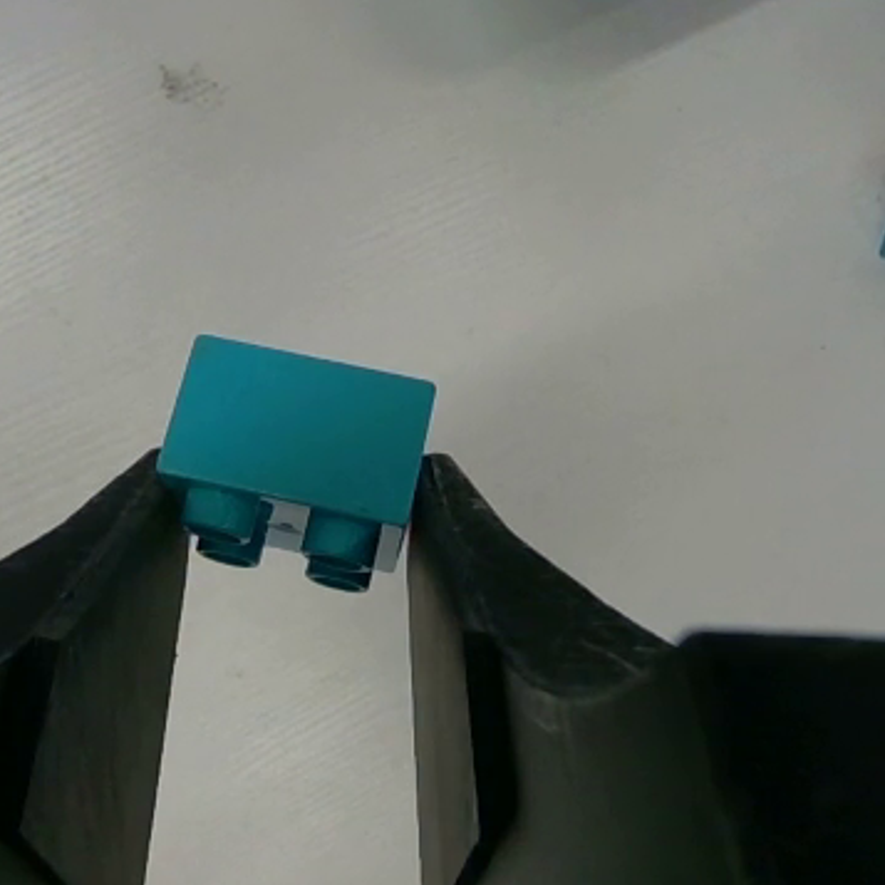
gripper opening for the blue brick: 3.1 centimeters
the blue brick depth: 12.0 centimeters
